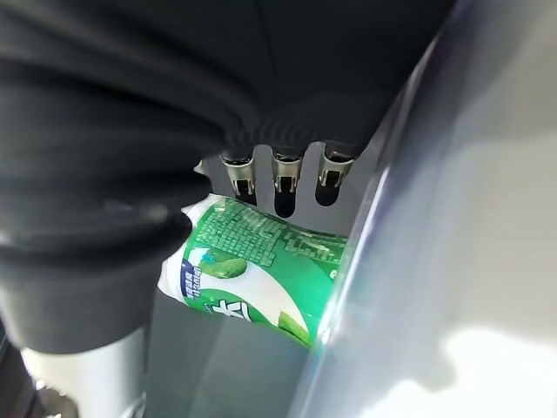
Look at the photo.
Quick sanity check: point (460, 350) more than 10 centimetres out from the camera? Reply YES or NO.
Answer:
NO
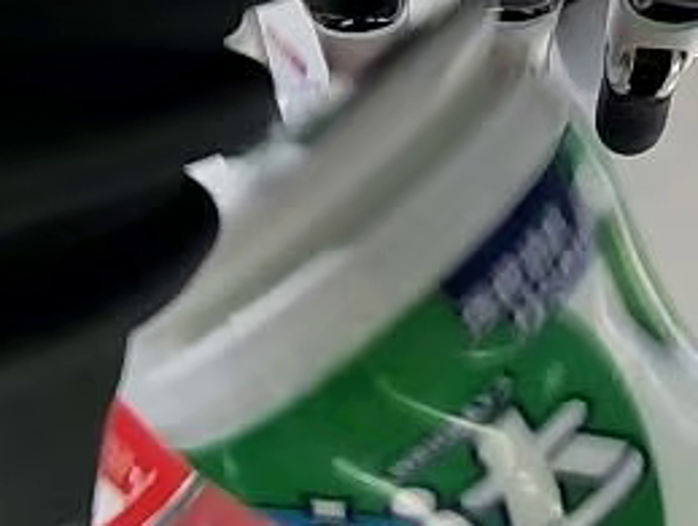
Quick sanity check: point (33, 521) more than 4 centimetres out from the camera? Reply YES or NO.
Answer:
YES
